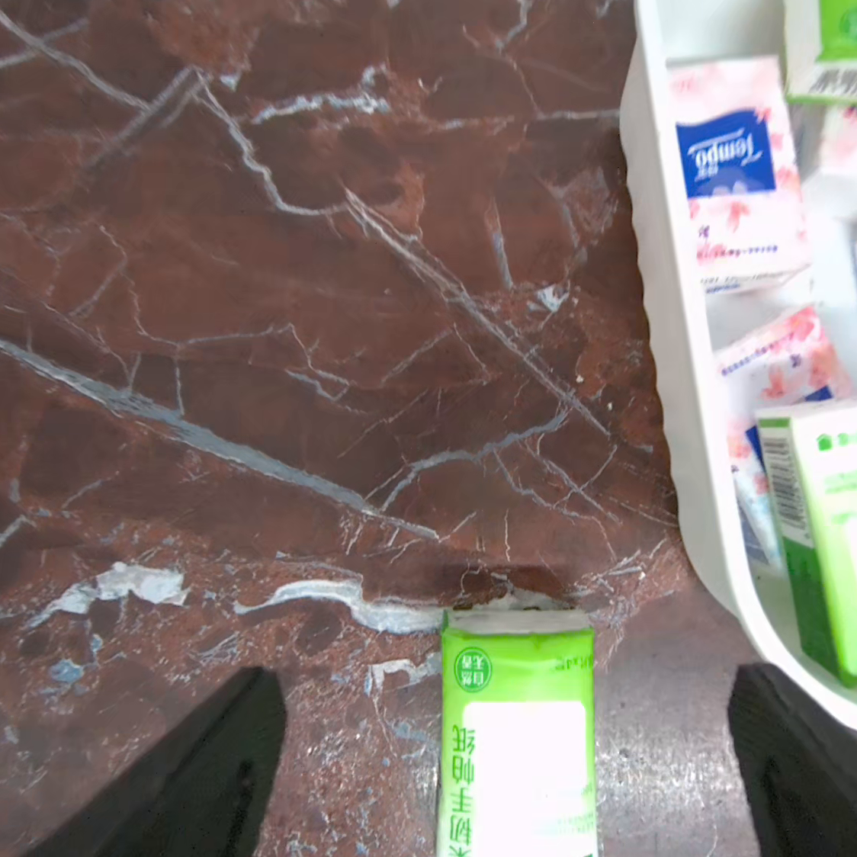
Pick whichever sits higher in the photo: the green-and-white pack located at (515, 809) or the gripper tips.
The gripper tips.
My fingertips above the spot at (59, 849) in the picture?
Yes.
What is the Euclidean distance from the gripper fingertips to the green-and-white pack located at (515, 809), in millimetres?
92 mm.
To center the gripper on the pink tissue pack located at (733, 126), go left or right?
Right.
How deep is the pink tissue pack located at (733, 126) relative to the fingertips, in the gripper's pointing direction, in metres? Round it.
0.14 m.
